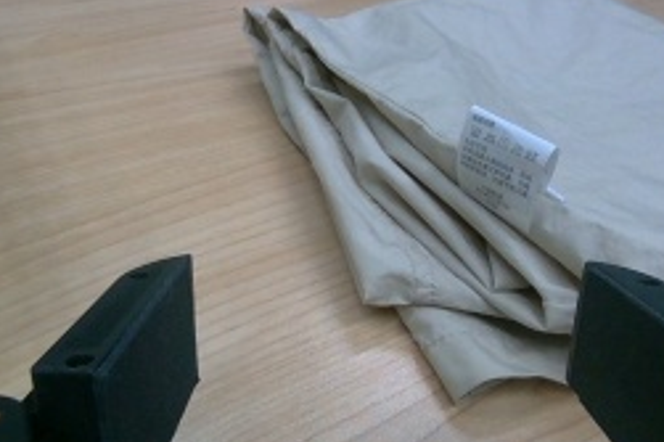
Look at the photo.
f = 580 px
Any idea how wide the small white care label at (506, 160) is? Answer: 1.0 in
